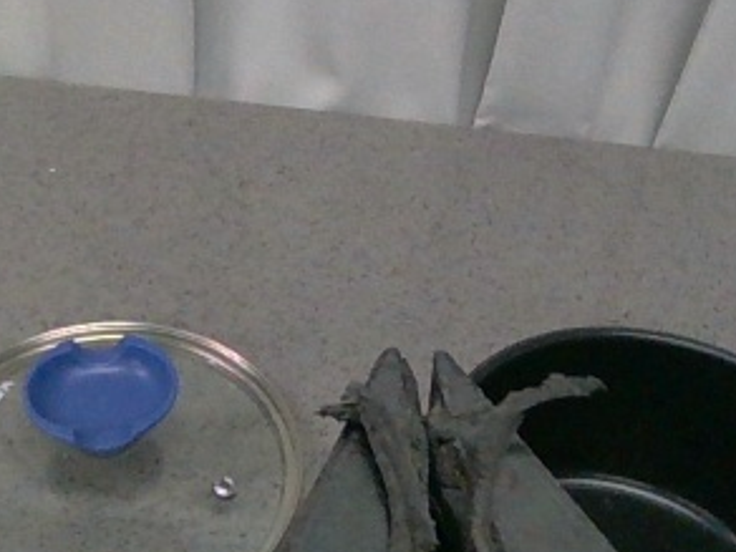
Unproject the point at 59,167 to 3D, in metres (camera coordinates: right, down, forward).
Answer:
(-0.193, -0.068, 0.615)

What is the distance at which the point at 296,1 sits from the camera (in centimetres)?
65.8

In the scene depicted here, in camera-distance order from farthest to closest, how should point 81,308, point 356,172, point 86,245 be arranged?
point 356,172
point 86,245
point 81,308

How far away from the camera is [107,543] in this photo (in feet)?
1.328

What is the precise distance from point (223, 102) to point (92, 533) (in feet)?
1.205

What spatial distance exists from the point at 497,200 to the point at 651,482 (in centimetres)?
23.5

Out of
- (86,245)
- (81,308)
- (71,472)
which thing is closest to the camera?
(71,472)

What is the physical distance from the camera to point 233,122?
677 millimetres

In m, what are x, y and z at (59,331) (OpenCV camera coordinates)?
(-0.150, 0.027, 0.484)

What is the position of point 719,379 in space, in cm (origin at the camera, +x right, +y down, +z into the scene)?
(13.7, 4.0, 40.6)

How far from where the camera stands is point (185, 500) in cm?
42.6

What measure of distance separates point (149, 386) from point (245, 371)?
0.080 m

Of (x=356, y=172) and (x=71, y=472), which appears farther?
(x=356, y=172)

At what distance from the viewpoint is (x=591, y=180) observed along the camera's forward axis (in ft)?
2.179

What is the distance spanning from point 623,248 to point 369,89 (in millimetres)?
205

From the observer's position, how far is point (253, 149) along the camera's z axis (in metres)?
0.654

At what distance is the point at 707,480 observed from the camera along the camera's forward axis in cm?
43.2

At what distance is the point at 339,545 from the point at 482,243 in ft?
1.743

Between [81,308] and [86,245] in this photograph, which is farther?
[86,245]

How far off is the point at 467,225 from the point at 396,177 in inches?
2.42

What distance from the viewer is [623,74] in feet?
2.229

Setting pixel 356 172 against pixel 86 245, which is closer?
pixel 86 245

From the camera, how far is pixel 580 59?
26.16 inches
